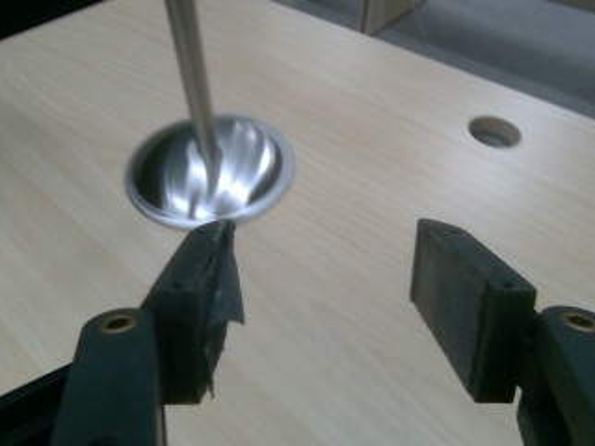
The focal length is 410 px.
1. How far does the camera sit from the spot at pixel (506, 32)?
That's 87.4 inches.
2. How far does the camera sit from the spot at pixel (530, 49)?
That's 83.2 inches.
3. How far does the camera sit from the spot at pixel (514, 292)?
That's 2.7 inches.
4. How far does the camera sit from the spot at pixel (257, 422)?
That's 9.1 inches.
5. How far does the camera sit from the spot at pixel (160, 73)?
That's 17.7 inches.
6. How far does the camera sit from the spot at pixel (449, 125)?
That's 15.7 inches.
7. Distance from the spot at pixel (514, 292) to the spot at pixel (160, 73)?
Estimated: 18.2 inches.
